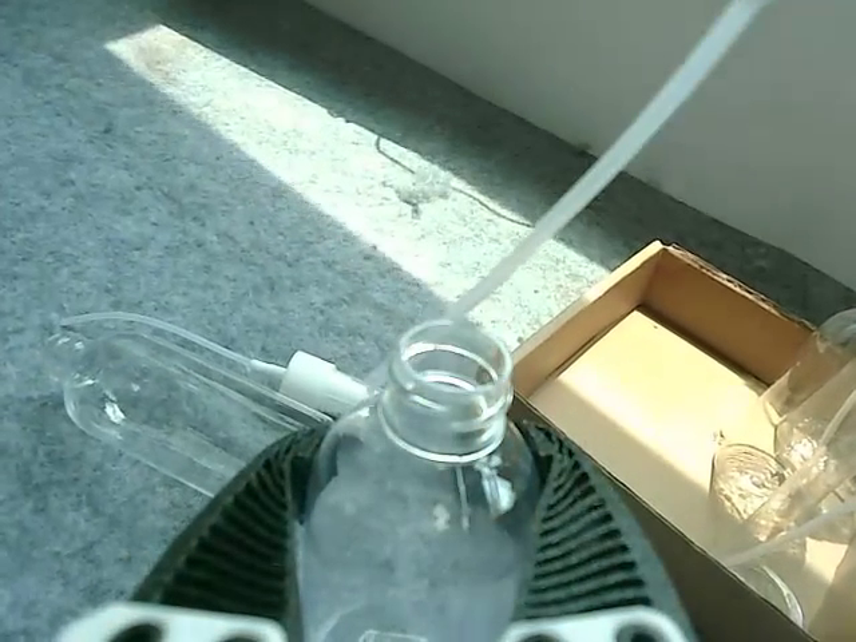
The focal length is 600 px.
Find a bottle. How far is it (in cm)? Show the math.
Pixel: (417, 541)
Opposite edges: (310, 480), (538, 480)
Span in pixels = 538 - 310 = 228 px
True span: about 4.1 cm
Depth = focal length * true span / span in pixels = 600 * 4.1 / 228 = 10.8 cm
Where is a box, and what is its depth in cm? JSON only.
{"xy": [658, 364], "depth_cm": 31.3}
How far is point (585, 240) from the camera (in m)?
0.389
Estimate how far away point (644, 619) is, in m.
0.075
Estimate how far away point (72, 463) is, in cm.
22.0
